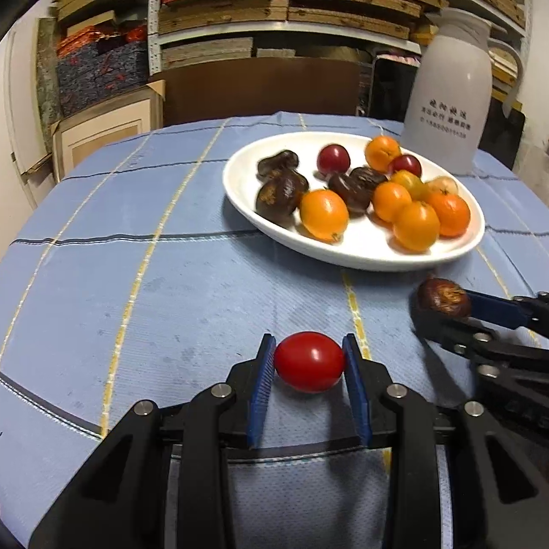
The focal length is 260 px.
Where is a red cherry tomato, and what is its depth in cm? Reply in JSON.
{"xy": [309, 361], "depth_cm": 10.3}
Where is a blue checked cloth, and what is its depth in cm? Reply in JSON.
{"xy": [164, 274], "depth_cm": 17.5}
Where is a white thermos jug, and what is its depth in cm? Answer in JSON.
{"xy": [449, 93], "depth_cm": 27.0}
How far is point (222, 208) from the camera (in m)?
0.234
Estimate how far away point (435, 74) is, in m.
0.267
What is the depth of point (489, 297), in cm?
14.4
